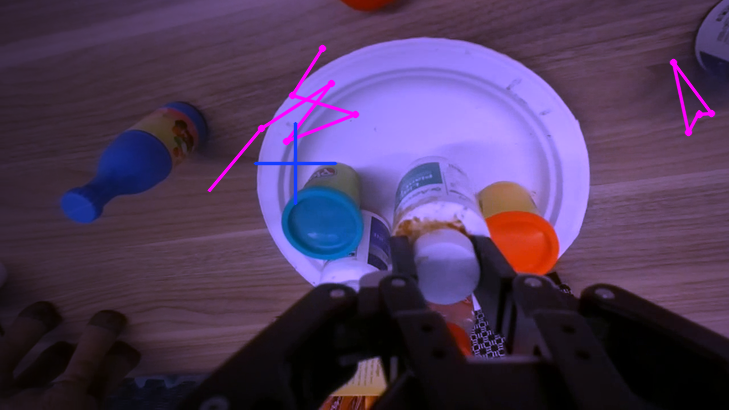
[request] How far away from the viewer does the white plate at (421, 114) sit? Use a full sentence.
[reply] The range from the camera to the white plate at (421, 114) is 0.267 m.
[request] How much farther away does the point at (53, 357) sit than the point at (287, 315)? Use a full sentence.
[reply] Taking the point at (287, 315) as the reference, the point at (53, 357) is farther away by 0.309 m.
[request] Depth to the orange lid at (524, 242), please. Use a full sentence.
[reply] The distance between the lens and the orange lid at (524, 242) is 0.252 m.
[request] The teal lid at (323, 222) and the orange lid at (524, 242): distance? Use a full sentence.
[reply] Taking depth into account, the teal lid at (323, 222) and the orange lid at (524, 242) are 0.122 m apart.
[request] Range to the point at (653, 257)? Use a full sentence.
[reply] The range from the camera to the point at (653, 257) is 0.314 m.
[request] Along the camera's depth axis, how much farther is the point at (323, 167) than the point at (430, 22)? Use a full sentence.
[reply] The extra depth of the point at (323, 167) over the point at (430, 22) is 0.047 m.
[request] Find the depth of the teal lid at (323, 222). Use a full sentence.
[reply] Along the camera's viewing axis, the teal lid at (323, 222) is 0.256 m out.
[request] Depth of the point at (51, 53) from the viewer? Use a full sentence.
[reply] The z-distance from the camera to the point at (51, 53) is 0.269 m.
